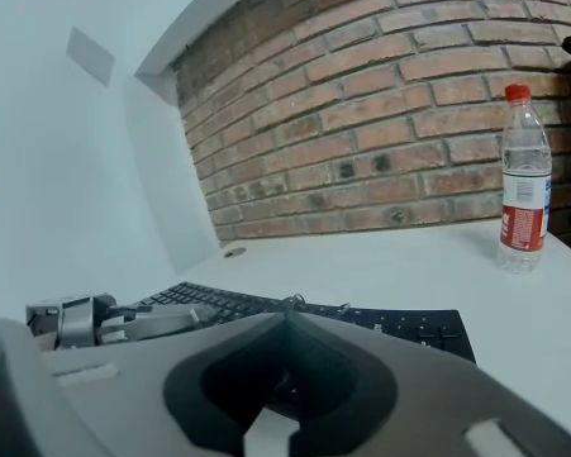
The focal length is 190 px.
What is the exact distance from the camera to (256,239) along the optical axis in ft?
2.088

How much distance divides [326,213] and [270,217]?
180 millimetres

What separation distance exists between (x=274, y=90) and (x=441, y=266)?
1.774 feet

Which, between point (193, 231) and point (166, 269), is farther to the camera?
point (193, 231)

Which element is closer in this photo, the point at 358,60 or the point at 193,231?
the point at 358,60

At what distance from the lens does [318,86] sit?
1.270 feet

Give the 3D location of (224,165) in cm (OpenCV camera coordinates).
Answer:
(-20.3, -21.1, 60.6)

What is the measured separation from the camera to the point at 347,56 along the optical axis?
329 millimetres

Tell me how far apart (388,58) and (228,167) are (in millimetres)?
532

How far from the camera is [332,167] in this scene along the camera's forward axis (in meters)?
0.443

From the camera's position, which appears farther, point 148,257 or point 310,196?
point 148,257

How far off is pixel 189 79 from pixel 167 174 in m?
0.365

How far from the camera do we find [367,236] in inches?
17.15

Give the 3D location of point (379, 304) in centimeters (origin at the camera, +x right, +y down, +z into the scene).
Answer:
(12.4, 10.1, 22.9)

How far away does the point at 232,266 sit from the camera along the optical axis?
0.486 m

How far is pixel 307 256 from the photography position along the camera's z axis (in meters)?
0.429

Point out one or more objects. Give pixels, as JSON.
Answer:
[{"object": "keyboard", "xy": [390, 320]}]

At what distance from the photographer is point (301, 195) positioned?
0.508 m
